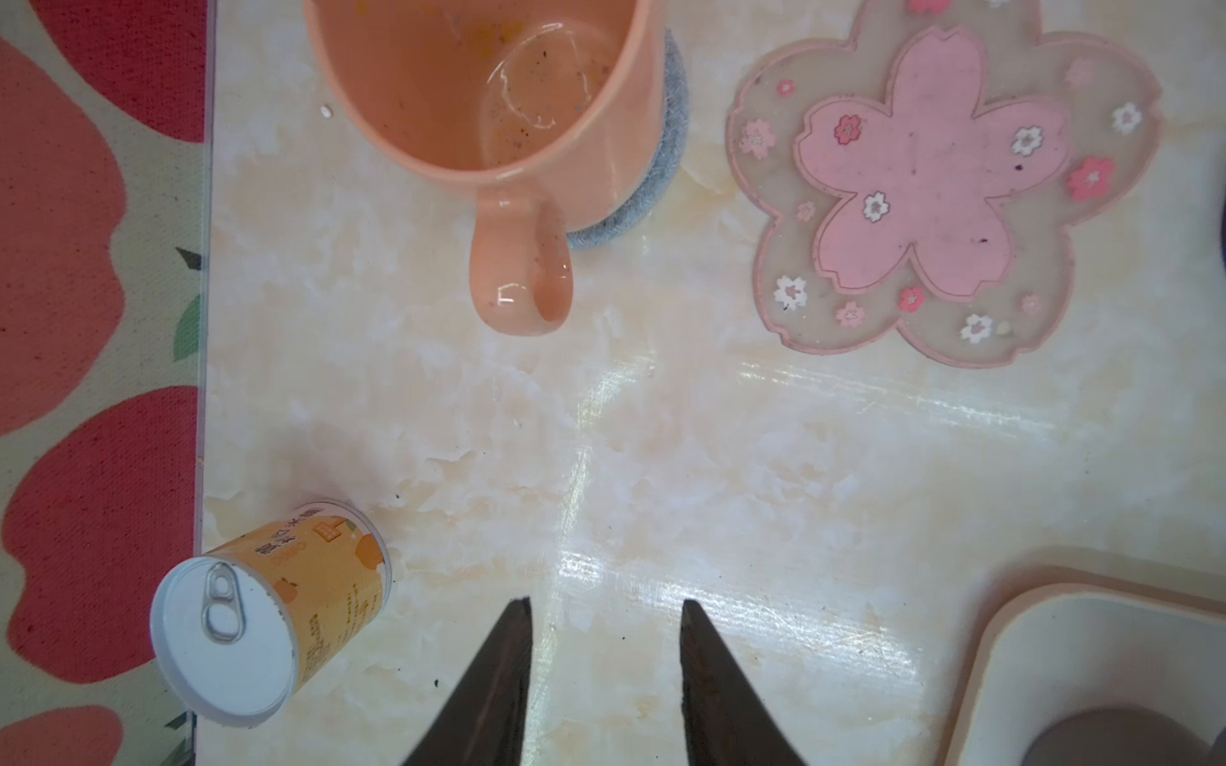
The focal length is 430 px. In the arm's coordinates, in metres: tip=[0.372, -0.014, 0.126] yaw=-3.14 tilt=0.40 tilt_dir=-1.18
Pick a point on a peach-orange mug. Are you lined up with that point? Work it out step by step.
Peach-orange mug: pixel (508, 97)
Going straight down, the gripper lands at: (642, 462)
Error right in the image ~ -0.058 m
Error up in the image ~ 0.154 m
Image right, in the arm's axes = (cos(yaw), sin(yaw)) = (cos(-3.14), sin(-3.14)) = (-1.000, -0.002)
Image up, in the arm's axes = (-sin(yaw), cos(yaw)) = (0.002, -1.000)
Move = error right * image right + error up * image up = -0.058 * (-1.000, -0.002) + 0.154 * (0.002, -1.000) = (0.058, -0.154) m
Target = tip + move = (0.372, -0.014) + (0.058, -0.154) = (0.430, -0.168) m
Distance to move = sqrt(0.058**2 + (-0.154)**2) = 0.165 m
Lined up (within 0.02 m)? 0.165 >= 0.02, so no
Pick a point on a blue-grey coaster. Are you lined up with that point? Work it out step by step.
Blue-grey coaster: pixel (653, 193)
Going straight down, the gripper lands at: (642, 462)
Error right in the image ~ 0.005 m
Error up in the image ~ 0.117 m
Image right, in the arm's axes = (cos(yaw), sin(yaw)) = (cos(-3.14), sin(-3.14)) = (-1.000, -0.002)
Image up, in the arm's axes = (-sin(yaw), cos(yaw)) = (0.002, -1.000)
Move = error right * image right + error up * image up = 0.005 * (-1.000, -0.002) + 0.117 * (0.002, -1.000) = (-0.005, -0.117) m
Target = tip + move = (0.372, -0.014) + (-0.005, -0.117) = (0.367, -0.131) m
Distance to move = sqrt((-0.005)**2 + (-0.117)**2) = 0.117 m
Lined up (within 0.02 m)? 0.117 >= 0.02, so no
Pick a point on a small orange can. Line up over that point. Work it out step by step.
Small orange can: pixel (262, 608)
Going straight down, the gripper lands at: (642, 462)
Error right in the image ~ -0.156 m
Error up in the image ~ -0.050 m
Image right, in the arm's axes = (cos(yaw), sin(yaw)) = (cos(-3.14), sin(-3.14)) = (-1.000, -0.002)
Image up, in the arm's axes = (-sin(yaw), cos(yaw)) = (0.002, -1.000)
Move = error right * image right + error up * image up = -0.156 * (-1.000, -0.002) + (-0.050) * (0.002, -1.000) = (0.156, 0.050) m
Target = tip + move = (0.372, -0.014) + (0.156, 0.050) = (0.528, 0.036) m
Distance to move = sqrt(0.156**2 + 0.050**2) = 0.164 m
Lined up to begin with (within 0.02 m)? 0.164 >= 0.02, so no
